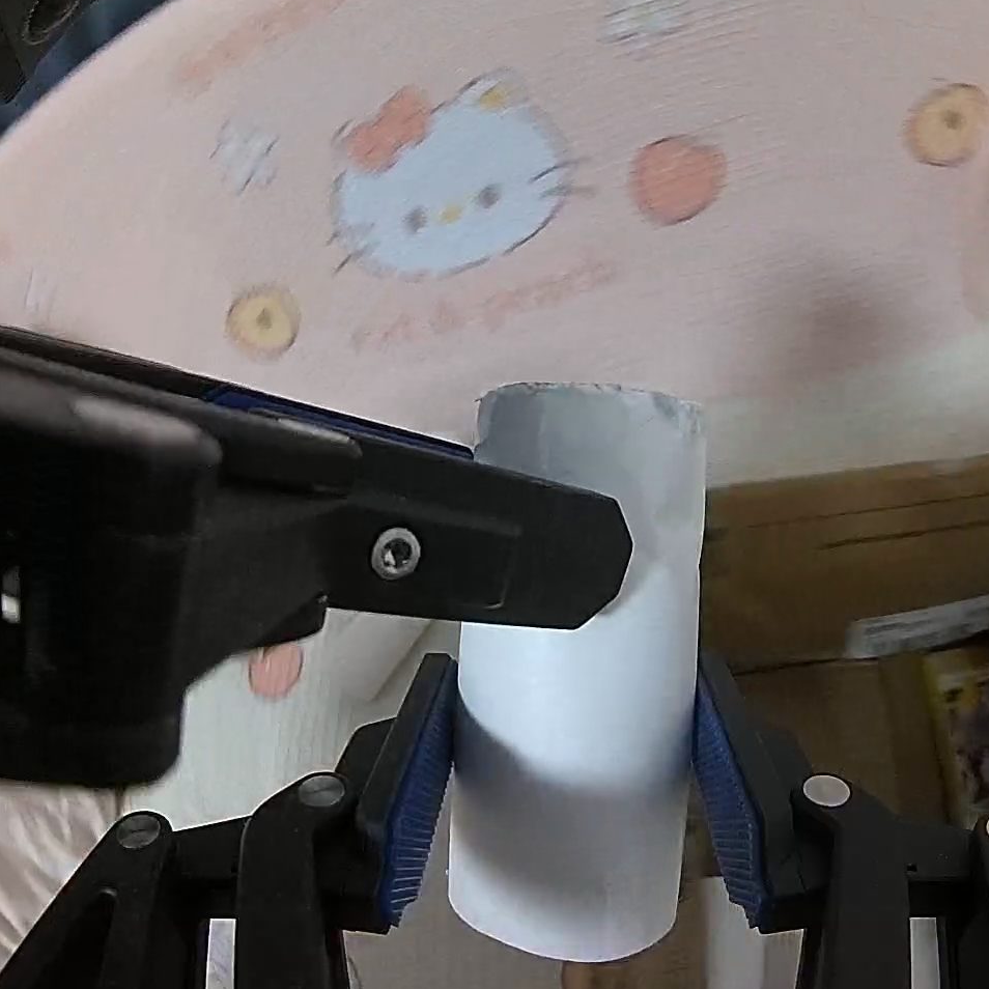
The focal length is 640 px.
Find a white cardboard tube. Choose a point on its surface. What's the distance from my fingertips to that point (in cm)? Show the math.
Where the fingertips would meet: pixel (567, 674), depth ~ 12.9 cm
White cardboard tube: pixel (571, 739), depth ~ 9.5 cm
Ahead = object depth - fingertip depth = 9.5 - 12.9 = -3.4 cm
Right of the fingertips ~ 0.0 cm
Down from the fingertips ~ 0.1 cm
Straight-line distance = sqrt(ahead**2 + right**2 + down**2) = sqrt((-3.4)**2 + 0.0**2 + 0.1**2) = 3.4 cm
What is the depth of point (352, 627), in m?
0.355
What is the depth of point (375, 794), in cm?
7.7
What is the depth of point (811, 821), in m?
0.070
